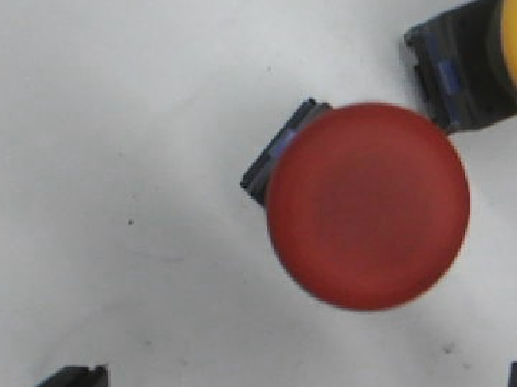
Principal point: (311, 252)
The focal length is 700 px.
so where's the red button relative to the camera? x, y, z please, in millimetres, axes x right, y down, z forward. [11, -11, 130]
